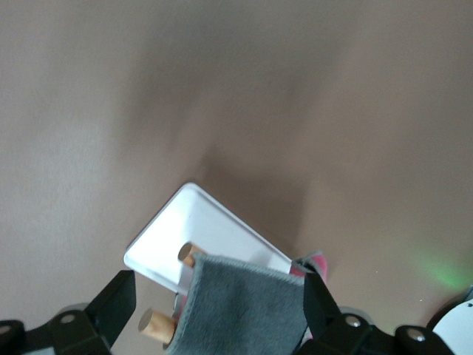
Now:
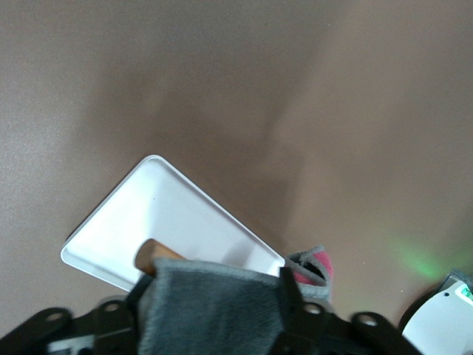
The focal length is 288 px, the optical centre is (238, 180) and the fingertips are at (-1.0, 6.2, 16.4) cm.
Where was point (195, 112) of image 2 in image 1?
[219, 150]
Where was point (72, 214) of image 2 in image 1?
[130, 229]
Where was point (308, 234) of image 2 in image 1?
[319, 244]
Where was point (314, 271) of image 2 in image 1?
[311, 269]
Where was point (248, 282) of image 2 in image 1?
[264, 276]
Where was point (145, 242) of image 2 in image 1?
[184, 244]
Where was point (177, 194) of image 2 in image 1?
[207, 213]
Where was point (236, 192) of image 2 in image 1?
[254, 210]
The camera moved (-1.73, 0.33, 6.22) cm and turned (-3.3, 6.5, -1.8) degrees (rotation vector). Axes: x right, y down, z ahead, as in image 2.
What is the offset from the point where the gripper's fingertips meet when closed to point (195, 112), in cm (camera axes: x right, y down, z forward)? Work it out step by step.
Match in image 1: (219, 150)
Lens distortion: small
Without the rotation = (219, 150) rotated by (3.3, -6.5, 1.8) degrees = (187, 131)
Parallax in y = 131 - 112 = 19 px
Pixels from centre = 131 - 180 = -49 px
Depth = (focal length * move down - pixels from centre * move ahead) / parallax = (288 * 0.33 - (-49) * 6.22) / 19 = (95.04 - (-304.78)) / 19 = 399.82 / 19 = 21.0 cm
Right of the camera = (x - centre x) * depth / focal length = (195 - 238) * 21.0 / 288 = -3.1 cm
Down from the camera = (y - centre y) * depth / focal length = (112 - 180) * 21.0 / 288 = -5.0 cm
From the fingertips = (right, down, depth) - fingertips = (-3.1, -5.0, 21.0) - (-1.0, 6.2, 16.4) = (-2.1, -11.2, 4.6) cm
Between the fingers? no
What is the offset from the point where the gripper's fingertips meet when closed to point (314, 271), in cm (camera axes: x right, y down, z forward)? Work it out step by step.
Match in image 1: (311, 269)
Lens distortion: small
Without the rotation = (311, 269) rotated by (3.3, -6.5, 1.8) degrees = (274, 251)
Parallax in x = 274 - 314 = -40 px
Pixels from centre = 274 - 238 = 36 px
Depth = (focal length * move right - pixels from centre * move ahead) / parallax = (288 * (-1.73) - 36 * 6.22) / (-40) = (-498.24 - 223.92) / (-40) = -722.16 / (-40) = 18.1 cm
Right of the camera = (x - centre x) * depth / focal length = (314 - 238) * 18.1 / 288 = 4.8 cm
Down from the camera = (y - centre y) * depth / focal length = (271 - 180) * 18.1 / 288 = 5.7 cm
From the fingertips = (right, down, depth) - fingertips = (4.8, 5.7, 18.1) - (-1.0, 6.2, 16.4) = (5.8, -0.5, 1.7) cm
Between the fingers? no
